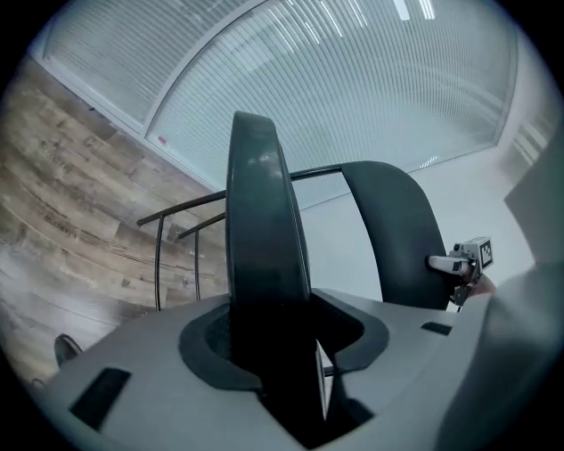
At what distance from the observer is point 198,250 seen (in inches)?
28.10

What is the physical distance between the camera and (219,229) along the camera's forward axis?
90.0 cm

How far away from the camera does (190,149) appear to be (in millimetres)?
650

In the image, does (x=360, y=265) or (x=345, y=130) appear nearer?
(x=345, y=130)

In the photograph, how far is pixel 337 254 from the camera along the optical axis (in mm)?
1003

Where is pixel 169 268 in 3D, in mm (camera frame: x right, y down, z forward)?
(-555, 213, 537)

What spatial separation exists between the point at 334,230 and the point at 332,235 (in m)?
0.05

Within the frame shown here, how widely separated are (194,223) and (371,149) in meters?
1.19

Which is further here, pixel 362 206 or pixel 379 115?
pixel 379 115

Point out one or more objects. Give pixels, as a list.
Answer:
- seat (261, 248)

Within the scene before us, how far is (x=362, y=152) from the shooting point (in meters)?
0.72

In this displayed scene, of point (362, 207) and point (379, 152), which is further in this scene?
point (379, 152)

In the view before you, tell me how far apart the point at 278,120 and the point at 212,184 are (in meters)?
0.63

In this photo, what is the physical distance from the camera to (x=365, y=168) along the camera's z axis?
0.936 feet

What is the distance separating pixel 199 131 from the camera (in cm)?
57.2

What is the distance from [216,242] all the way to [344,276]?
95.7 cm

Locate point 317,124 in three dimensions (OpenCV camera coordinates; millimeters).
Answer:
(182, -525, 587)

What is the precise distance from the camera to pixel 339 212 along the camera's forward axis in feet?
3.40
